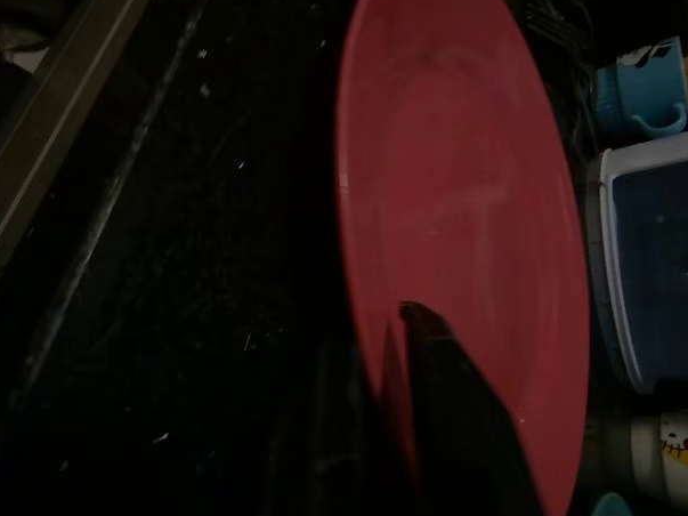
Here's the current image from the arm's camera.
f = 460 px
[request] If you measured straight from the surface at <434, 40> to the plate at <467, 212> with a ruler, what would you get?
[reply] 0.063 metres
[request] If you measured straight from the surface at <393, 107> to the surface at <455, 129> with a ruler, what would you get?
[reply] 0.047 metres
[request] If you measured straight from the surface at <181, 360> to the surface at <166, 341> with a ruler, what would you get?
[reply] 0.005 metres
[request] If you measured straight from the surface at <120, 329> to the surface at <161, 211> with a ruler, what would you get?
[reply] 0.024 metres
